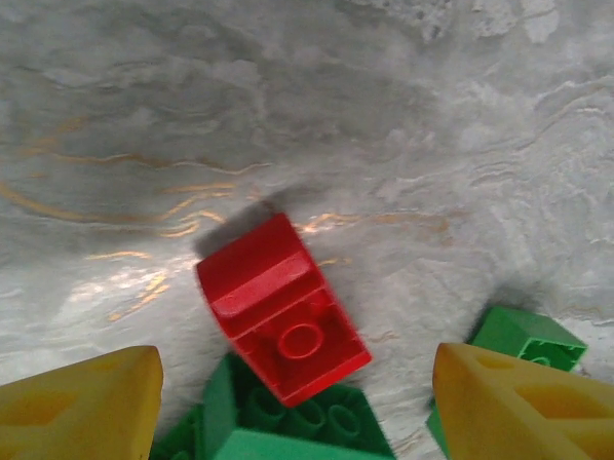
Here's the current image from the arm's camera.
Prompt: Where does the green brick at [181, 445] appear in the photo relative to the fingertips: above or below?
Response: below

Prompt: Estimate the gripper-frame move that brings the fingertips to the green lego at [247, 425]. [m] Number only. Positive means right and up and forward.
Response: (-0.015, -0.042, 0.016)

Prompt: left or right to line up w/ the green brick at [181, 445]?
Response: left

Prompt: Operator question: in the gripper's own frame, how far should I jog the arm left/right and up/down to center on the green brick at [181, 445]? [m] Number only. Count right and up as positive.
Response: (-0.041, -0.066)

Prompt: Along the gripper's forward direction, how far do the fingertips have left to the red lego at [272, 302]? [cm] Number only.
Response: 2.2

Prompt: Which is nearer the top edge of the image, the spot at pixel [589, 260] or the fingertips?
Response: the spot at pixel [589, 260]

